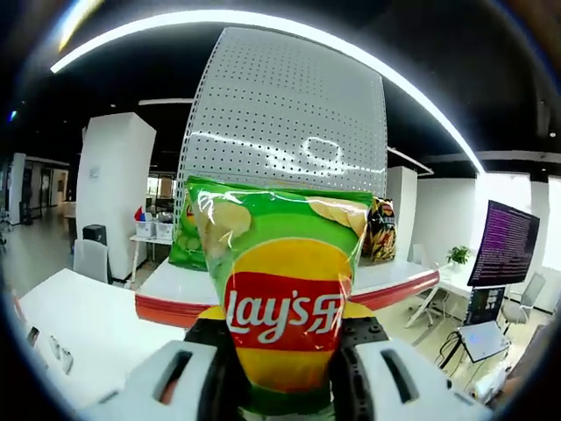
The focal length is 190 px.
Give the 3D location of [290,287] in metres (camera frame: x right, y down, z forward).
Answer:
(0.002, 0.027, 0.064)

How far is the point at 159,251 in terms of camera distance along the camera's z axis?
3.497 m

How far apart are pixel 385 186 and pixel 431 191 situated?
4.954m

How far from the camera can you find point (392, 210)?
54.5 centimetres

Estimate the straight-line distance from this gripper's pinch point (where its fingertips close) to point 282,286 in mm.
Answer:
65

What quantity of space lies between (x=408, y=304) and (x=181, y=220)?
3313mm

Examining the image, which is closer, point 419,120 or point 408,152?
point 419,120

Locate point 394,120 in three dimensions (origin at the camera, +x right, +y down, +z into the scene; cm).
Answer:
(186.7, -160.0, 251.2)

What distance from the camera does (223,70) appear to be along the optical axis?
43.1 centimetres

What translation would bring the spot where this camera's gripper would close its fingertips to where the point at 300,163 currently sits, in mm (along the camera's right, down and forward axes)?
(44, -197, 409)

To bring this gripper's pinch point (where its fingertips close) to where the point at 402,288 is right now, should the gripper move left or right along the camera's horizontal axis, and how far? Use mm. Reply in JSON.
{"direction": "right", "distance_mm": 249}

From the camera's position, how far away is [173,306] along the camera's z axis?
184 millimetres

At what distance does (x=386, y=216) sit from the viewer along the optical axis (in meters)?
0.519

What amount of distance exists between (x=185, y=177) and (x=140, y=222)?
2.320 metres

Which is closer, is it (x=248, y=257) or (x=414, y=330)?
(x=248, y=257)

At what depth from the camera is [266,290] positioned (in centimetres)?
6.2

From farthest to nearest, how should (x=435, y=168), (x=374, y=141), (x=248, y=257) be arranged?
(x=435, y=168)
(x=374, y=141)
(x=248, y=257)

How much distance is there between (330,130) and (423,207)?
5.170 m

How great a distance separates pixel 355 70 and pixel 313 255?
2.762ft

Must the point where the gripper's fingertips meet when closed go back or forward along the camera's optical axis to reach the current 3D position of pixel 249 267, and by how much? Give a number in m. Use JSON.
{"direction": "back", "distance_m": 0.058}

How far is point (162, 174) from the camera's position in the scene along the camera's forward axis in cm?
423.2

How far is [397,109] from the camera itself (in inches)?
85.99

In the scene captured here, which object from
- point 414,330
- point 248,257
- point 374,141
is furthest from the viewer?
point 414,330

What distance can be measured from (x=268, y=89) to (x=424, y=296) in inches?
109.71

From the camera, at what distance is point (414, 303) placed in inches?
90.42

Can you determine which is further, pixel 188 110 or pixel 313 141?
pixel 188 110

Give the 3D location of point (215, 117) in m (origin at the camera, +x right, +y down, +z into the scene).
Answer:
(-0.202, -0.272, 0.446)
